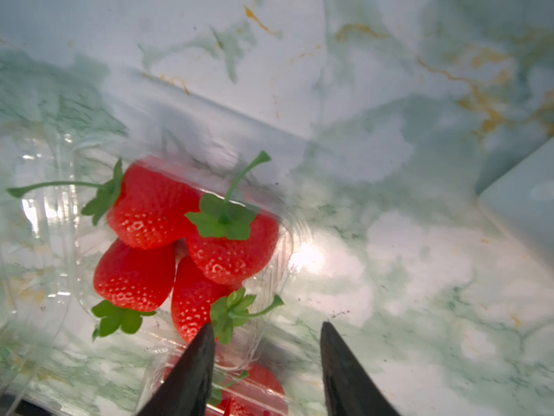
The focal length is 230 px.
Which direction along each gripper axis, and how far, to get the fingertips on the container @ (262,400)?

0.001 metres to the right / 0.077 metres down / 0.014 metres forward

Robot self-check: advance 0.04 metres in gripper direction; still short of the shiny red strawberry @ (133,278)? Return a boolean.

False

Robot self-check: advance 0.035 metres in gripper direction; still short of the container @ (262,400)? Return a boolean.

False

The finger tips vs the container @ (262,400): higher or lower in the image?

Higher

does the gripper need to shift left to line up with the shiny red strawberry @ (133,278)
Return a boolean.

True

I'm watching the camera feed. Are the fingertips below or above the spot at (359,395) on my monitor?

Above

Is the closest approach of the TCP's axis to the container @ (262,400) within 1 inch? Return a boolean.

False

